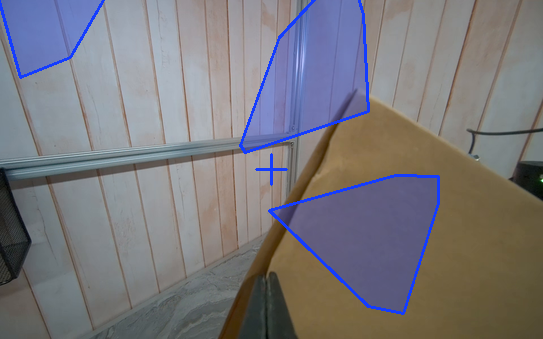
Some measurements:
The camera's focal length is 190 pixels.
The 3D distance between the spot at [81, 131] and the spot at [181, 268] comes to 0.422 m.
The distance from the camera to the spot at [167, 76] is 0.465 m.
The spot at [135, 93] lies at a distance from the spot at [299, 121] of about 0.540 m.
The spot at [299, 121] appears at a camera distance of 0.757 m.
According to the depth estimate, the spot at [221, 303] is 0.498 m from the camera.
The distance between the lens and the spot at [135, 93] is 0.429 m.
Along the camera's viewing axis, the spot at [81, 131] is 0.379 m out.
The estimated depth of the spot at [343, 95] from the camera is 0.638 m.
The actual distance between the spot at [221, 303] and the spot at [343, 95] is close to 0.692 m.
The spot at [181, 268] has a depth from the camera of 0.581 m.
